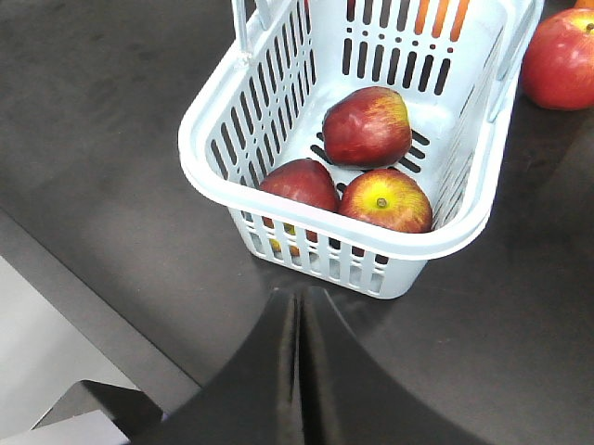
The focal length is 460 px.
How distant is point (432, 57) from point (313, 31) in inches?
4.76

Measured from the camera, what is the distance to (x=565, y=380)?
0.338 m

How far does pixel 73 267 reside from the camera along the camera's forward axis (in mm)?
398

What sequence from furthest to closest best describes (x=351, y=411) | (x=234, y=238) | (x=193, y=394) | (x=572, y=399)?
(x=234, y=238)
(x=572, y=399)
(x=193, y=394)
(x=351, y=411)

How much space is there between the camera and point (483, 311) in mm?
366

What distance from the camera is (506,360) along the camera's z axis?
13.68 inches

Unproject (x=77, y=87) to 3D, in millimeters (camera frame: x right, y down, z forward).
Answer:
(-248, -137, 523)

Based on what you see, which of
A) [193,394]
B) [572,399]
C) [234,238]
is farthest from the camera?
[234,238]

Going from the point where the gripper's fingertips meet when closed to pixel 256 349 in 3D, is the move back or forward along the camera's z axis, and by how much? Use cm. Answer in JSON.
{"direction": "back", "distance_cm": 3.5}

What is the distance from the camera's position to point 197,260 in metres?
0.401

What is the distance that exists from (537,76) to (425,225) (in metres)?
0.214

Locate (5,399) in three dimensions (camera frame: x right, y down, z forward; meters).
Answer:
(-0.691, 0.453, 1.095)

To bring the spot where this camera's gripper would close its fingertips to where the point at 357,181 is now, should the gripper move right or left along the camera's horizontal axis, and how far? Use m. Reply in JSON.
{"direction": "right", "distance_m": 0.048}

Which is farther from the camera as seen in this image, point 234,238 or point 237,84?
point 234,238

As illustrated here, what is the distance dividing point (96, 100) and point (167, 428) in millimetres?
517

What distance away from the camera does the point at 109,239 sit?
41.5 cm

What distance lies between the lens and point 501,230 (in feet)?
1.319

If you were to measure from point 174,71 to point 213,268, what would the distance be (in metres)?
0.266

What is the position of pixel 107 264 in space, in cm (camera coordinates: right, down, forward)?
(-16.4, 4.9, 40.0)

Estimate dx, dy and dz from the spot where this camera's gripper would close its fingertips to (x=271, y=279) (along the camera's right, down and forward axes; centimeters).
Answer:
(-2.2, 3.0, 26.9)

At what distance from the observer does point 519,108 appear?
0.478 metres

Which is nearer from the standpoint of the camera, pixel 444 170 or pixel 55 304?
pixel 55 304

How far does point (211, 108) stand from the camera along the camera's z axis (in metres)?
0.306

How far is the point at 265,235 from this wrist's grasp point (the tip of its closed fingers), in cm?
21.2

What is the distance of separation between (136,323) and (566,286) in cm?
34.6

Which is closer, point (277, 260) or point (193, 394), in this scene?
point (193, 394)

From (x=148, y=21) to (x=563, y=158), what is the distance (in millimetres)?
506
